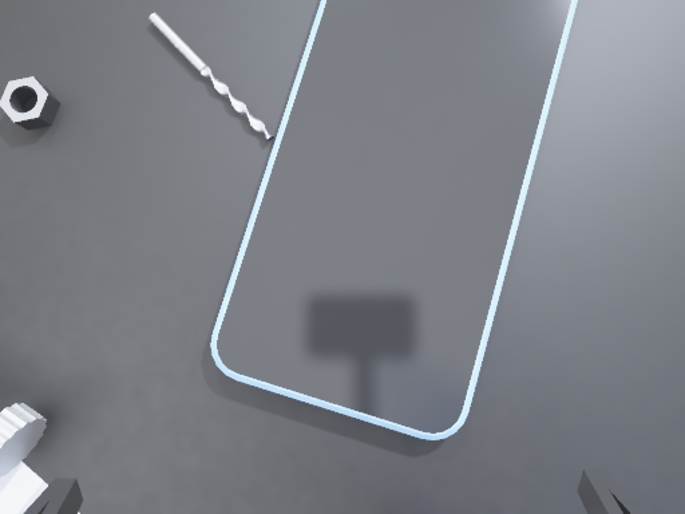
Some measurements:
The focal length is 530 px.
the nut near <19, 101> depth (from camera): 15.8 centimeters
the phone near <392, 208> z distance from camera: 14.5 centimeters
camera range to the spot at <40, 28>: 16.4 centimeters
viewer distance to the spot at <614, 359>: 14.6 centimeters
range to the spot at <533, 256>: 15.0 centimeters
depth at the spot at <135, 153>: 15.8 centimeters
depth of the spot at <16, 118>: 15.3 centimeters
